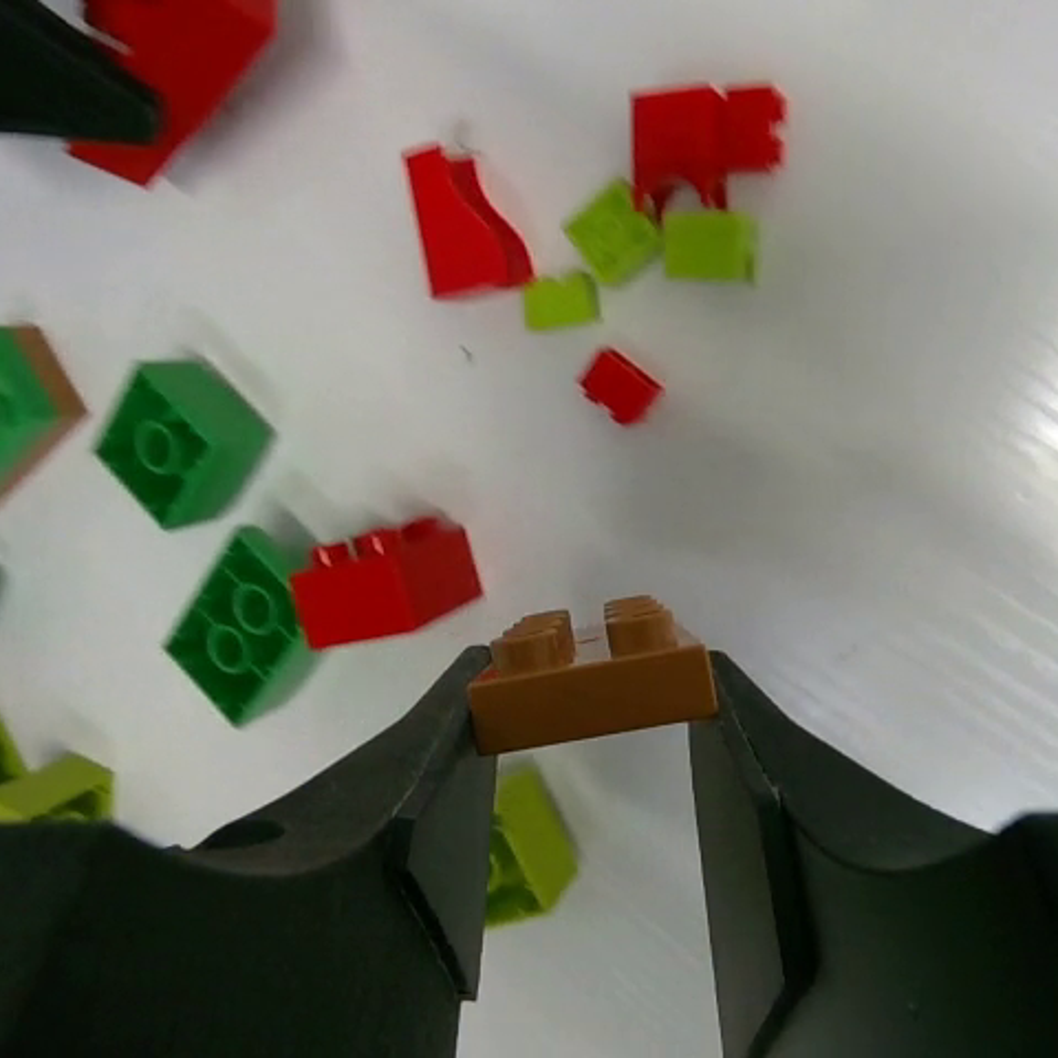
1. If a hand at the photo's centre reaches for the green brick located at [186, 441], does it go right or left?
Left.
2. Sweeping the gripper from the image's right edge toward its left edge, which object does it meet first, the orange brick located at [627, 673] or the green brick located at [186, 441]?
The orange brick.
